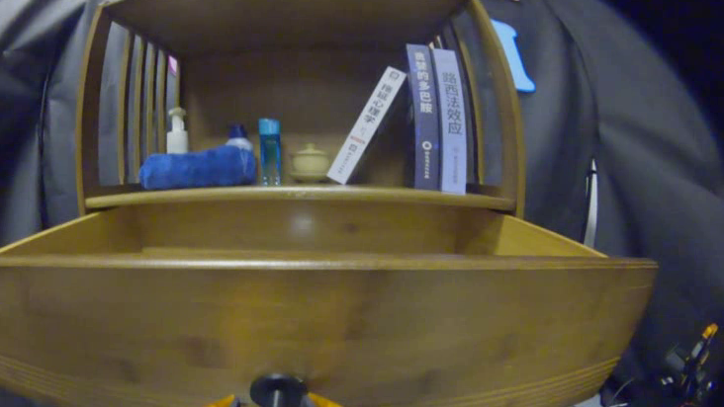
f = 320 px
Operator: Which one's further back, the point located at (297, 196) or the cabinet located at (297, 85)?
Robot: the cabinet
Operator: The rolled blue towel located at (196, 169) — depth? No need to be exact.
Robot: 40 cm
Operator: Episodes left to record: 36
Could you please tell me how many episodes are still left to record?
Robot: 36 episodes
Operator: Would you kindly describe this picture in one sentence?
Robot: A gripper is at the dark knob of an open wooden drawer, below a shelf holding books, bottles, a blue towel and a small lidded pot.
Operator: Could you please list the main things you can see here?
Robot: Books, bottles, towel, small pot, wooden drawer
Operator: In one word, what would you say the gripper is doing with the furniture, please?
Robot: Opening
